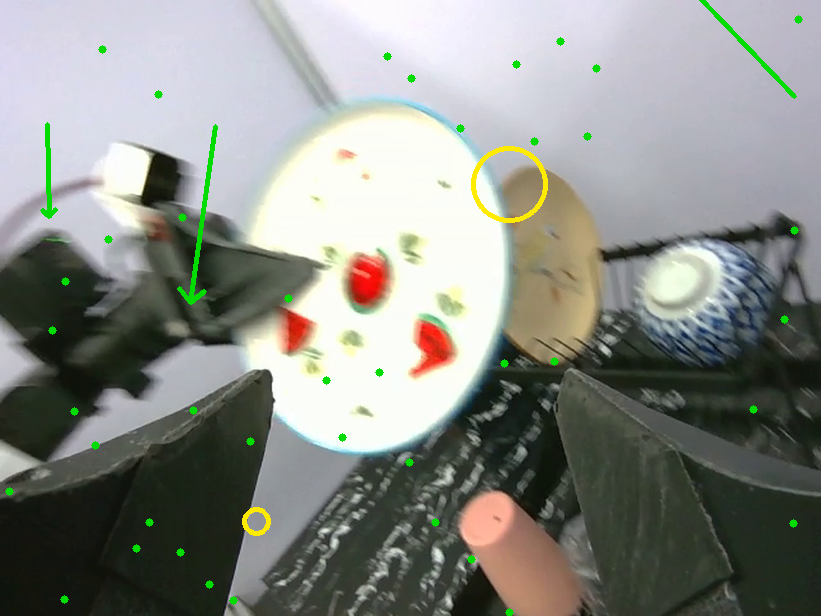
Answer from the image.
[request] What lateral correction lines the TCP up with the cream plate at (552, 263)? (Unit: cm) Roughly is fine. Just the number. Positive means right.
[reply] +15
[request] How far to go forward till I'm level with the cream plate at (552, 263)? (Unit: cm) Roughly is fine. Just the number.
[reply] 31
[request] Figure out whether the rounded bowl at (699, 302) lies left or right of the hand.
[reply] right
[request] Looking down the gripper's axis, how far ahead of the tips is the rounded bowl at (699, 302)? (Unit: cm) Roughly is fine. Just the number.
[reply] 18
